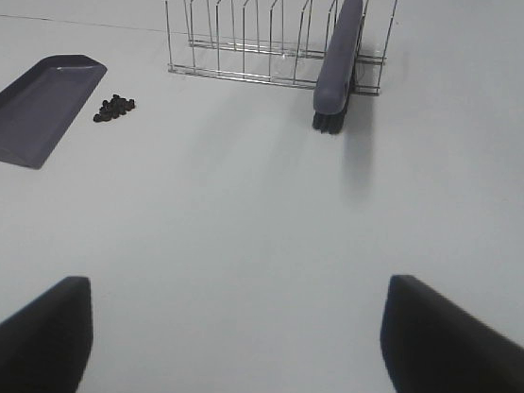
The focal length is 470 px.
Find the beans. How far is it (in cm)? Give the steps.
Position in the image: (115, 108)
Edges: (93, 116), (131, 99)
Size in pixels = √((131 − 93)² + (116 − 99)²) = 42 px
Actual size ≈ 5.5 cm
Depth = focal length × actual size ÷ size in pixels = 470 × 5.5 ÷ 42 = 61.5 cm
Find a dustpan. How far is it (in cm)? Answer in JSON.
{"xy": [25, 117], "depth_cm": 60.2}
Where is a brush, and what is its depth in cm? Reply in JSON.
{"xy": [336, 55], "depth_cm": 48.2}
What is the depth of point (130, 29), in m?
0.77
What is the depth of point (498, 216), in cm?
47.3
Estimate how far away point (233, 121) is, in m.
0.59
